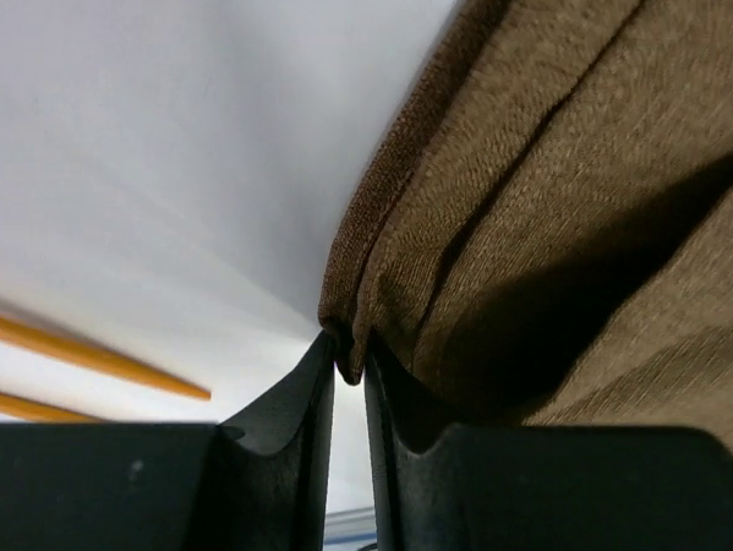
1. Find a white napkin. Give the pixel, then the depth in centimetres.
I don't see a white napkin.
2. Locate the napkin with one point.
column 553, row 169
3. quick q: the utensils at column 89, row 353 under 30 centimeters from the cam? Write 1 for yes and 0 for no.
1
